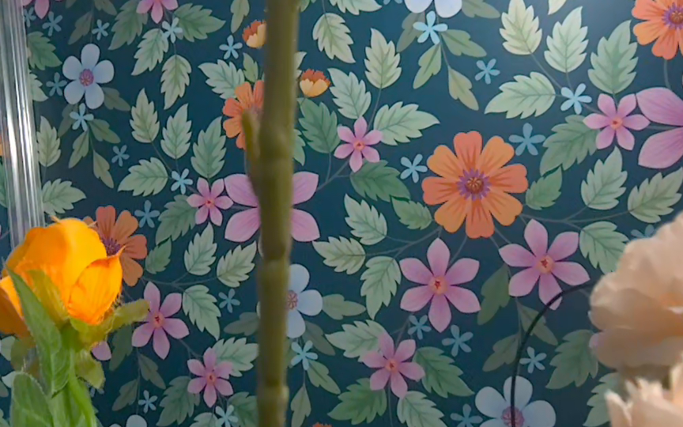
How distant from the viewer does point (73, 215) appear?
74.1 centimetres

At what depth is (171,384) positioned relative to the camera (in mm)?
724

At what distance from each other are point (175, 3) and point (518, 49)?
0.46m

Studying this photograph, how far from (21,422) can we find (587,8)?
68.6 cm

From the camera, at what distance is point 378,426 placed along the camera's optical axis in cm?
69.4

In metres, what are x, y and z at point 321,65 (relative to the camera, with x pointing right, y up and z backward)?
(-0.032, 0.184, -0.692)

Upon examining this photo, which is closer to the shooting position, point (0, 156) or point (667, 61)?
point (667, 61)

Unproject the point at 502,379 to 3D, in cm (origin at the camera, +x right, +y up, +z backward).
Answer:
(18.7, -18.6, -67.7)

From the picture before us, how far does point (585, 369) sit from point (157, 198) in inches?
22.67

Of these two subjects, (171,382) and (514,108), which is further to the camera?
(171,382)

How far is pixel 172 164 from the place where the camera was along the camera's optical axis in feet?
2.36

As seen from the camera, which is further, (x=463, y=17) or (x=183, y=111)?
(x=183, y=111)

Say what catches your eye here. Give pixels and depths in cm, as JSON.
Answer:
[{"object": "orange rose", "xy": [62, 269], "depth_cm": 25.8}]

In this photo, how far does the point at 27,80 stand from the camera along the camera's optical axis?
2.449ft

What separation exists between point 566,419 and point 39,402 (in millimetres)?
620

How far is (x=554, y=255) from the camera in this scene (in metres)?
0.67

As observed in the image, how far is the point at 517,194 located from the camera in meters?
0.67

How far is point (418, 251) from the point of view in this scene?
0.68 m
